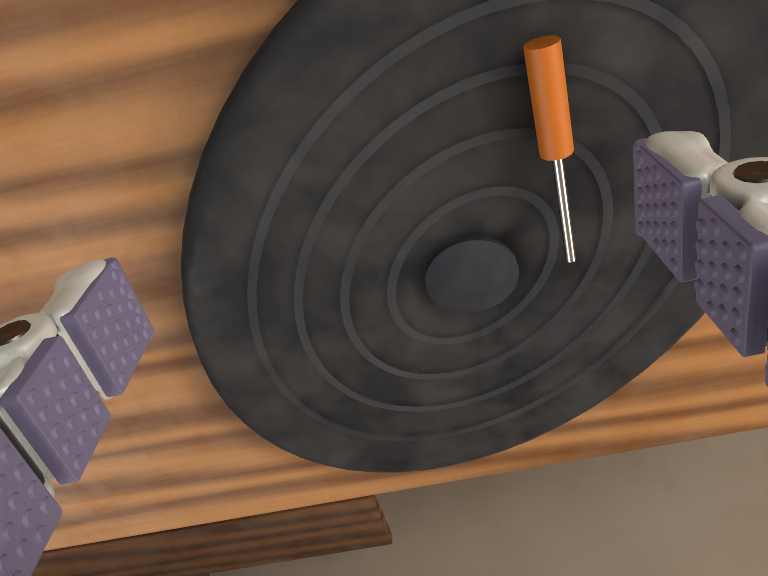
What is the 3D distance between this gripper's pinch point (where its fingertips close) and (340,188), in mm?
233

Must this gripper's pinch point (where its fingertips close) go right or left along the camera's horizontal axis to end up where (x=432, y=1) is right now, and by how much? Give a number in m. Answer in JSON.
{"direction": "right", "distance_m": 0.025}

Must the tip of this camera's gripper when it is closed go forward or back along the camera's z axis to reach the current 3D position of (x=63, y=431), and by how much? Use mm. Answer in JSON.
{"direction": "back", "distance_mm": 31}

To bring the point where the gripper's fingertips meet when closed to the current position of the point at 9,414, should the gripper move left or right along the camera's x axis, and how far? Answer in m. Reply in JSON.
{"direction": "left", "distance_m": 0.062}

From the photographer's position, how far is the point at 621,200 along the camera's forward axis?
39.2 cm

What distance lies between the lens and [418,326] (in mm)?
452

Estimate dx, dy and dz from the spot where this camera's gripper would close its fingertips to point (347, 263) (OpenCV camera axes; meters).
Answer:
(-0.021, -0.005, 0.262)

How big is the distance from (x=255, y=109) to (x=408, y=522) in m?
1.53

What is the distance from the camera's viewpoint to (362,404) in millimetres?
502

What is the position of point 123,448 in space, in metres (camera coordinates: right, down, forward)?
(-0.226, 0.139, 0.565)

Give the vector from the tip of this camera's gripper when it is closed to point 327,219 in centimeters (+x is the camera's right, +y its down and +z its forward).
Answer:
(-3.2, -3.1, 24.2)

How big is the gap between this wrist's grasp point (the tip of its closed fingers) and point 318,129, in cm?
21.9

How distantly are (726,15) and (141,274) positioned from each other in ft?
1.24

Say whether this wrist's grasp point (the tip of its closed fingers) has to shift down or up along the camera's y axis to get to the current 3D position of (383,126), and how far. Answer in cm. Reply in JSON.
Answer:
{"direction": "up", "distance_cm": 7.8}

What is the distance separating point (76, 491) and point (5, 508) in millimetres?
570

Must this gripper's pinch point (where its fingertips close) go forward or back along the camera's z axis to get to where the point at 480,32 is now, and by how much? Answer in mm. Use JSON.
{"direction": "forward", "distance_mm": 175}

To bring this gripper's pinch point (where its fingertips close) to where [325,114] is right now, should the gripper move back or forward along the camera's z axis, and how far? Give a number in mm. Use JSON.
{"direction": "forward", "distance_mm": 198}

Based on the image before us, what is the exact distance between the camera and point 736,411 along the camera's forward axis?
57.0cm

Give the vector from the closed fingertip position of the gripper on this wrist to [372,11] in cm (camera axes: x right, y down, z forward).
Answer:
(-0.4, -12.4, 16.6)

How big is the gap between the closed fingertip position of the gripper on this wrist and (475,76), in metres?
0.22
